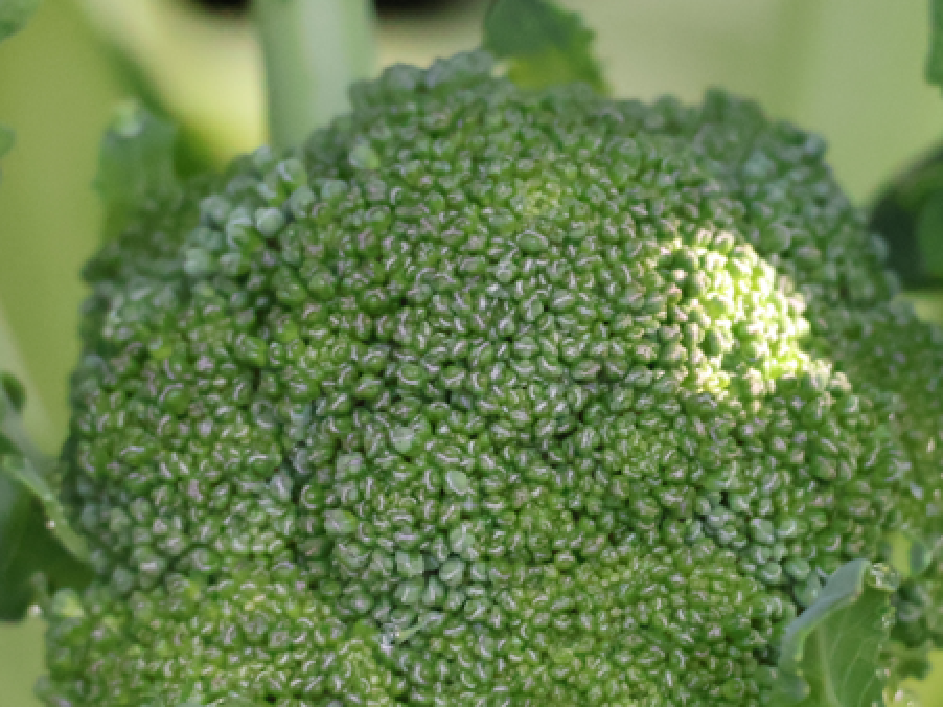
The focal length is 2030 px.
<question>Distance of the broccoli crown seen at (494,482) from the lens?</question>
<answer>235 mm</answer>
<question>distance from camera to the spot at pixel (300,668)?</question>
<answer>238 mm</answer>
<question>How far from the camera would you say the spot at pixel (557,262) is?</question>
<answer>236 mm</answer>
